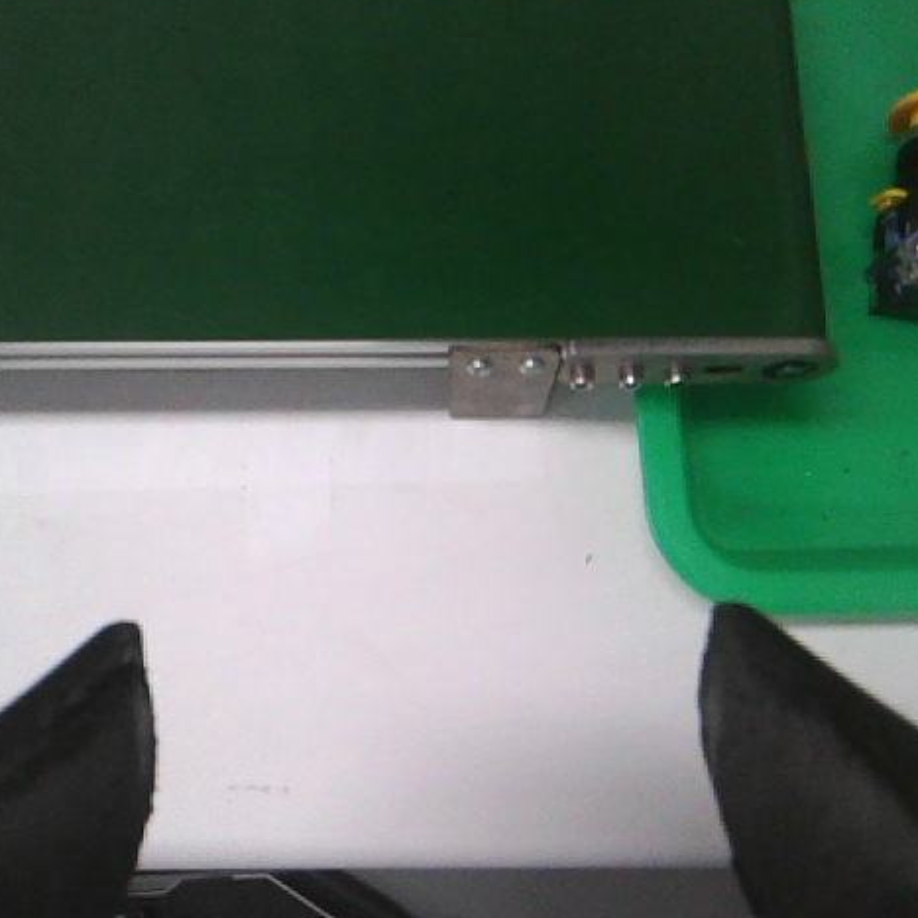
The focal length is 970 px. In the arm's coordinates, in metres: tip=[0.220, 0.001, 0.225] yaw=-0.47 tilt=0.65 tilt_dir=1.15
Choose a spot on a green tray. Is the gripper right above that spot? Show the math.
Green tray: at (887, 486)
Where the gripper would land: (466, 707)
Error right in the image ≈ 0.145 m
Error up in the image ≈ 0.070 m
Image right, in the arm's axes = (cos(yaw), sin(yaw)) = (cos(-0.47), sin(-0.47)) = (0.892, -0.453)
Image up, in the arm's axes = (-sin(yaw), cos(yaw)) = (0.453, 0.892)
Move = error right × image right + error up × image up = 0.145 × (0.892, -0.453) + 0.070 × (0.453, 0.892) = (0.161, -0.003) m
Target = tip + move = (0.220, 0.001) + (0.161, -0.003) = (0.381, -0.002) m
Distance to move = √(0.161² + (-0.003)²) = 0.161 m
Lined up (within 0.02 m)? 0.161 ≥ 0.02, so no
